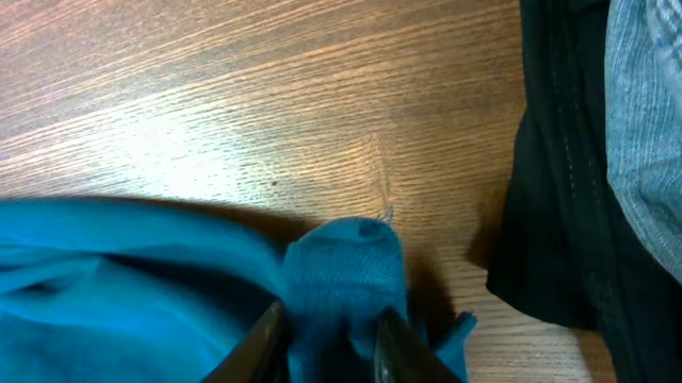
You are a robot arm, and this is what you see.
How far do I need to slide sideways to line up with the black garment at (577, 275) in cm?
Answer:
right: 8.7 centimetres
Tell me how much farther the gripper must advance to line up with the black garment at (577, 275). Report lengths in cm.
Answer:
3.0 centimetres
